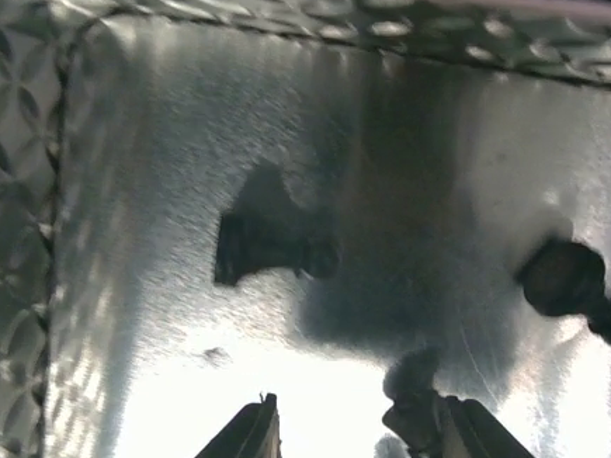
| the surface at (451, 3)-to-surface at (156, 306) depth gap (cm) | 5.3 |
| est. distance the surface at (31, 87) to the surface at (152, 308) (cm) | 5.0 |
| the surface at (440, 315) z distance from camera (cm) | 11.3 |
| dist the surface at (83, 325) to the surface at (156, 306) (cm) | 1.8 |
